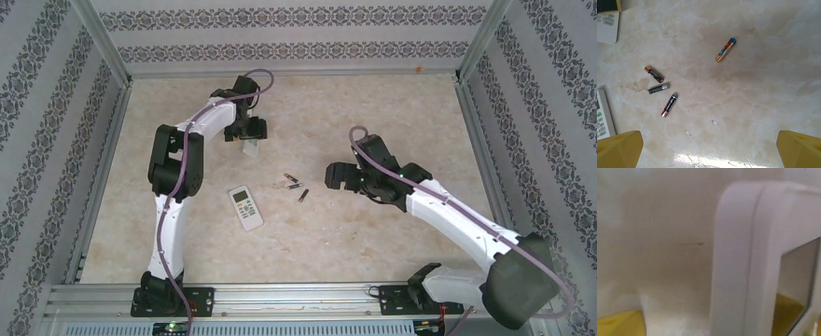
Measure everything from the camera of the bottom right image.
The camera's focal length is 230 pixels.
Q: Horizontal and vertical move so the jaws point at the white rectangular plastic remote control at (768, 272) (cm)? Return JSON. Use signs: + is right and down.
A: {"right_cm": 0.9, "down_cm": -4.1}
